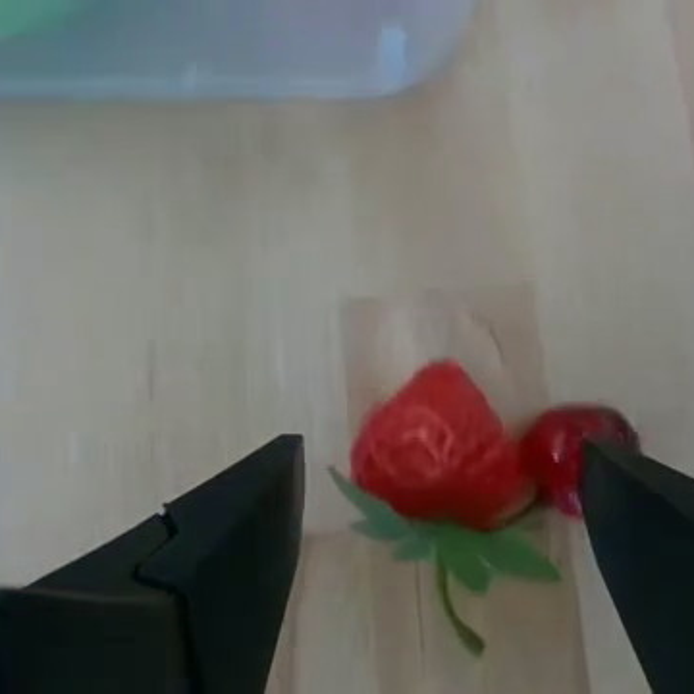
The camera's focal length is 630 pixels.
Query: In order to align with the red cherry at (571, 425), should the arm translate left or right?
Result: right
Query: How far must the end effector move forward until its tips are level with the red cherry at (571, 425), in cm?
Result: 1.3
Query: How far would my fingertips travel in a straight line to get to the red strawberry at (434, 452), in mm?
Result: 4
